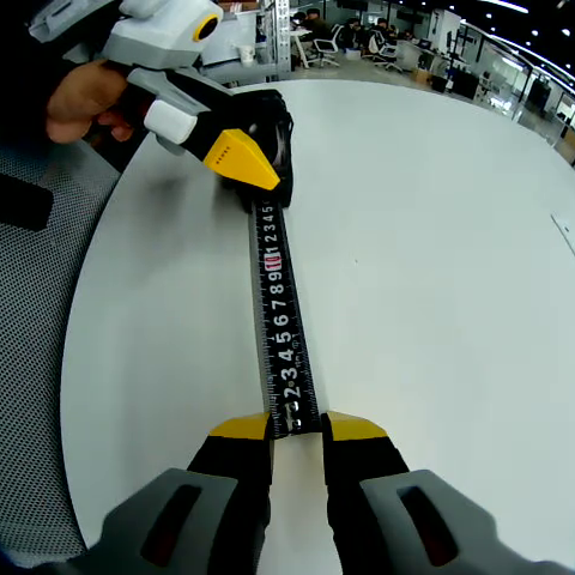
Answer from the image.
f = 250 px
the tape measure how wide
=> 0.9 inches
